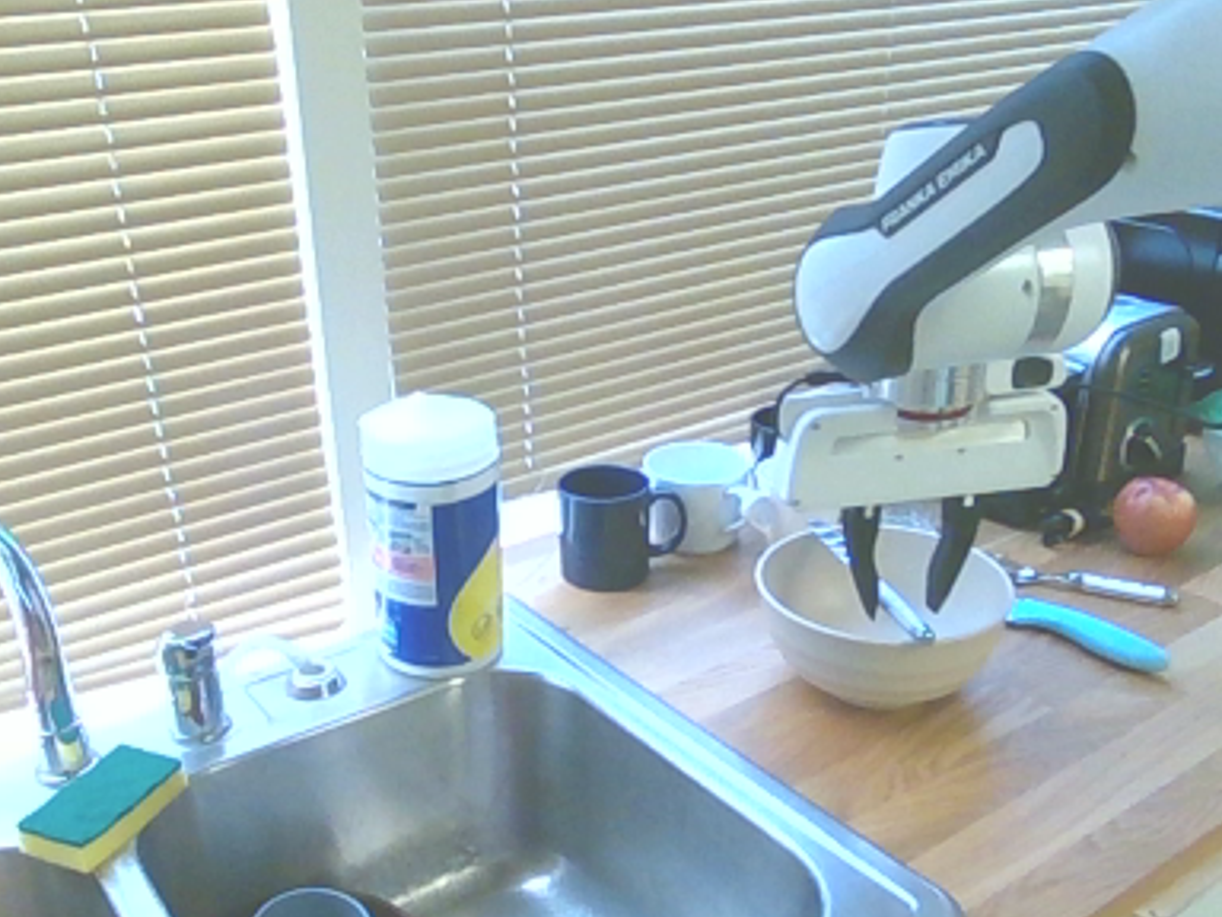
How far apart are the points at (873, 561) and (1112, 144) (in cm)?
41.6
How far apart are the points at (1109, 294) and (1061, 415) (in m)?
0.167
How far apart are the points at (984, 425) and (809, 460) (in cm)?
12.2
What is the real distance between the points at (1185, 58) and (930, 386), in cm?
32.3
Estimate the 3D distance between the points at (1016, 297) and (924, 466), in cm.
19.4
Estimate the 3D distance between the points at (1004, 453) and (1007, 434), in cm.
1.3
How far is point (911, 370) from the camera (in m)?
0.707
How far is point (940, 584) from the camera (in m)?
0.912
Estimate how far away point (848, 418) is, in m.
0.833
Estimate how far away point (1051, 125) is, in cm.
53.7
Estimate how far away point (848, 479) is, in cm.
85.2
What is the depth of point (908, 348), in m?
0.684
